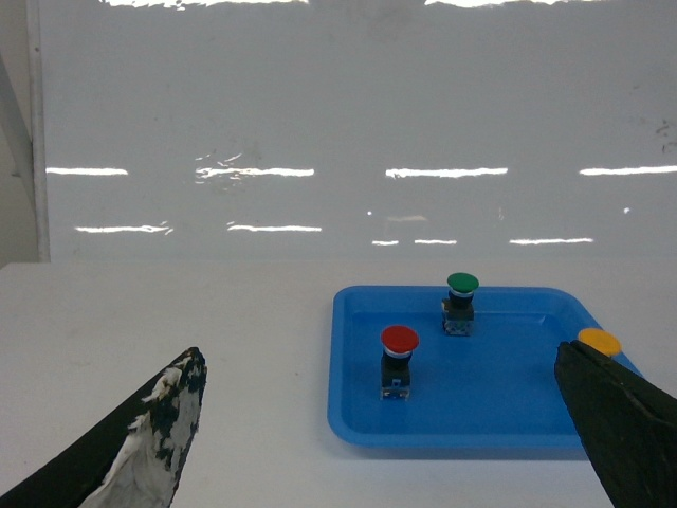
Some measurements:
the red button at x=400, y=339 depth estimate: 417 mm
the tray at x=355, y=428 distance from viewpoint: 411 mm
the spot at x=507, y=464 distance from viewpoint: 381 mm
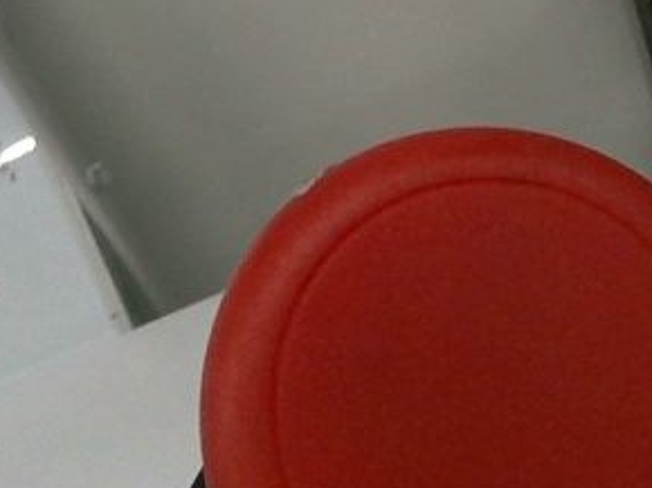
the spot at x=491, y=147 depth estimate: 64 mm
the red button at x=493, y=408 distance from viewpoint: 65 mm
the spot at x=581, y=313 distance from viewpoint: 61 mm
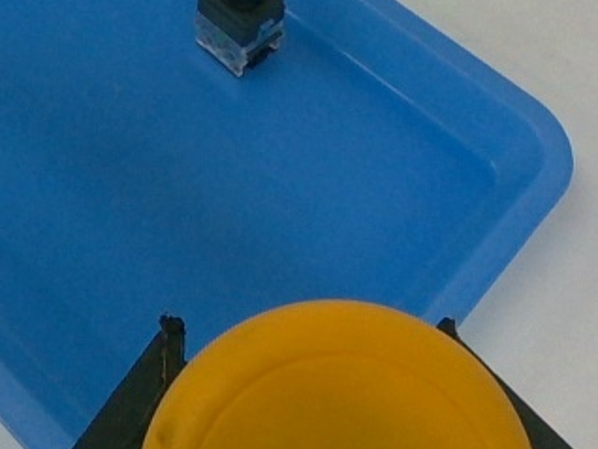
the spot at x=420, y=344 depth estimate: 77 mm
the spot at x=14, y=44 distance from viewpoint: 361 mm
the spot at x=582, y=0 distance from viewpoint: 438 mm
